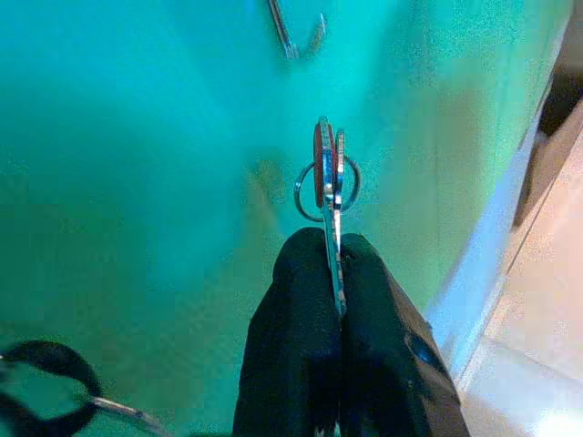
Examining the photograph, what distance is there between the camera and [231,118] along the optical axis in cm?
9.5

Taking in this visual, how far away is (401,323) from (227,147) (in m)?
0.06

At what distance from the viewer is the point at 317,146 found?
86 mm

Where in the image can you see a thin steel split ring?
[357, 182]

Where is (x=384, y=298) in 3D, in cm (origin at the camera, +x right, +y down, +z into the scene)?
(1.7, 1.4, 6.7)

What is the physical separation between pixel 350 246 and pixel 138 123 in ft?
0.17

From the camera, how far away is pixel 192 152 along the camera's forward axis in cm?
9.0

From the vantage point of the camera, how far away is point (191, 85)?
84 mm

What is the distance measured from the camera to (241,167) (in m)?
0.10

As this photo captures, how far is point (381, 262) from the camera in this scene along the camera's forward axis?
0.08 m

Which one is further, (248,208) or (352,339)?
(248,208)

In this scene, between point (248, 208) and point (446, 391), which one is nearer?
point (446, 391)

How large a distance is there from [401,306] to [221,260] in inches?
2.19

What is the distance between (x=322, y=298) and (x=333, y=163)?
32 millimetres

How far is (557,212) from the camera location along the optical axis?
933 millimetres

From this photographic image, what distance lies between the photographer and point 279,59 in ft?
0.33

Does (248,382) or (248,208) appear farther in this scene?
(248,208)

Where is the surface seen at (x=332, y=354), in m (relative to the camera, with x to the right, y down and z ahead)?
(0.006, 0.022, 0.062)
